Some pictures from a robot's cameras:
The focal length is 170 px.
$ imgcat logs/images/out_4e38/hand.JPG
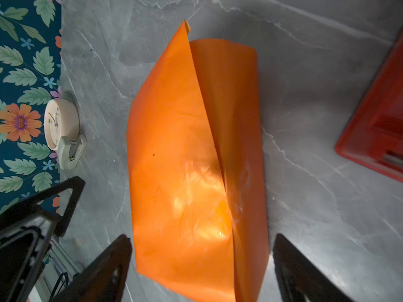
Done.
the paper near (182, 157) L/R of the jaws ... left
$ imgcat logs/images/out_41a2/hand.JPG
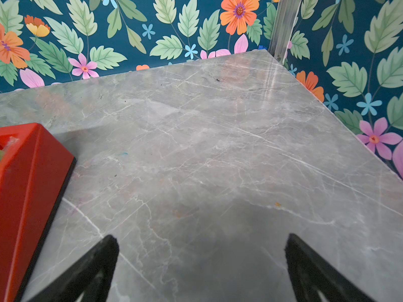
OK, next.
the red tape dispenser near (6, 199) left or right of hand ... left
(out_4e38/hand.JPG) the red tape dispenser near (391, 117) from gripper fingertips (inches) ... 5.2
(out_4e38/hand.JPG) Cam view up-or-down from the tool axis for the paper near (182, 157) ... up
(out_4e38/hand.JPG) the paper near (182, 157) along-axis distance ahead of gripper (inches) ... 2.3
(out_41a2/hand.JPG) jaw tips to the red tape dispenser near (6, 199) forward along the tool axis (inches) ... 1.8
